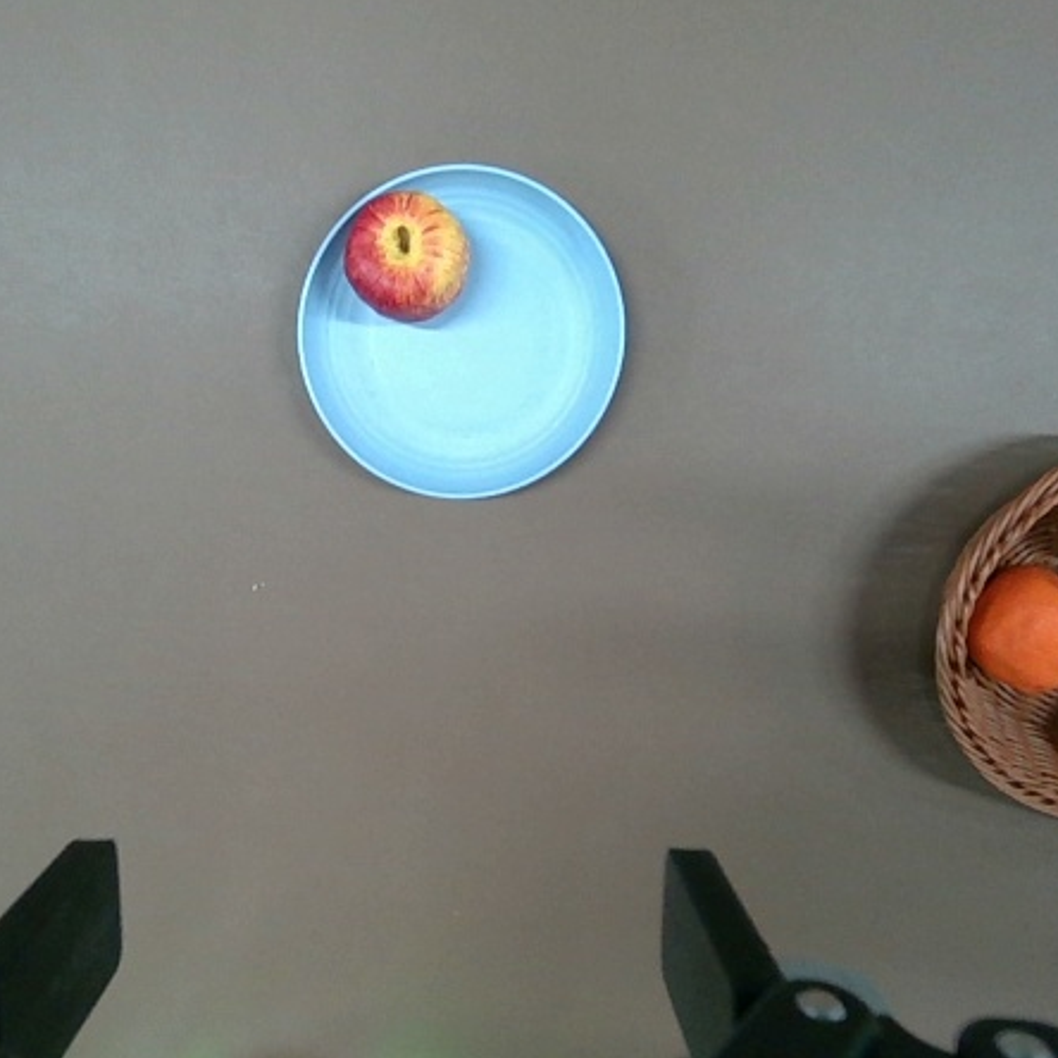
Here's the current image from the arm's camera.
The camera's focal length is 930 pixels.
Is the plate seen at (503, 368) more than 50 centimeters wide, edge to edge? -> No
I need the actual distance from the apple seen at (403, 253) to the plate seen at (503, 368), not the on-screen one. (in cm) -> About 10.3 centimeters
Work out how far the apple seen at (403, 253) is from the camera's viewpoint. (in cm) -> About 52.0 centimeters
